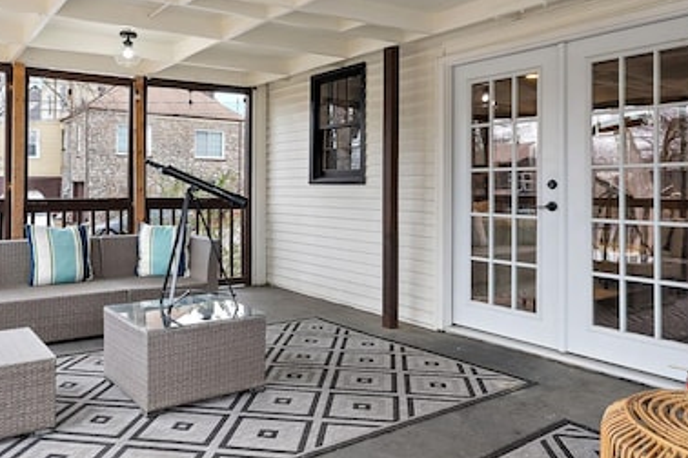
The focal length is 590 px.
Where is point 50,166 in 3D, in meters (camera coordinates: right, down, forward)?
(-3.25, -0.69, 6.20)

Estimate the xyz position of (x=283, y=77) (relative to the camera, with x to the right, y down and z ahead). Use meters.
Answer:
(-0.67, -1.64, 6.26)

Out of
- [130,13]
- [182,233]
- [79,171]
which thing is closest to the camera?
[182,233]

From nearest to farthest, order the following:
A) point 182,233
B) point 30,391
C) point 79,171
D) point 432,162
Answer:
point 30,391 < point 182,233 < point 432,162 < point 79,171

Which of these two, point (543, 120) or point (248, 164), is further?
point (248, 164)

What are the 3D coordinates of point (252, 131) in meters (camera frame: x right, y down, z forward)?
(-1.09, -1.15, 6.81)

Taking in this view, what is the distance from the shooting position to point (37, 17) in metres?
4.23

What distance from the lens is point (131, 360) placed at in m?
3.10

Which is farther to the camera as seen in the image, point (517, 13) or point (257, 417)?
point (517, 13)

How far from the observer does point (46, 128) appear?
6.17 meters

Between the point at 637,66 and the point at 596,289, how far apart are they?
1449 mm

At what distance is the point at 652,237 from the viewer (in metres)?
3.86

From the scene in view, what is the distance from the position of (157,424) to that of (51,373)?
0.57 metres

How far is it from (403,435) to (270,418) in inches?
26.1

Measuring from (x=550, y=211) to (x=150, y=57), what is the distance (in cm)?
371

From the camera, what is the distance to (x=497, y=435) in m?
2.99

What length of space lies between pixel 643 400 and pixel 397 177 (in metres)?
3.11

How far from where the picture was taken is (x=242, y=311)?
11.5ft

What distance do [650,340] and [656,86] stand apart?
1.54 meters

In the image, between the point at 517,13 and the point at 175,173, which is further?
the point at 517,13

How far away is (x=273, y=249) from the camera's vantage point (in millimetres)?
6910

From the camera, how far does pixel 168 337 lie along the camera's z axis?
3.01 m

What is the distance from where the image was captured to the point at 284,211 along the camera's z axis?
6.72 m
